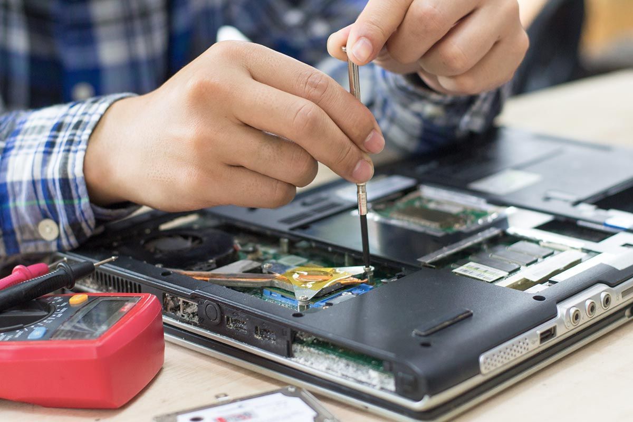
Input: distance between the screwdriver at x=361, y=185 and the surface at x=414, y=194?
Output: 5.1 inches
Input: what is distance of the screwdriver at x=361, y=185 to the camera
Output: 24.8 inches
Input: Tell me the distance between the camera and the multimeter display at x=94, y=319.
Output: 22.2 inches
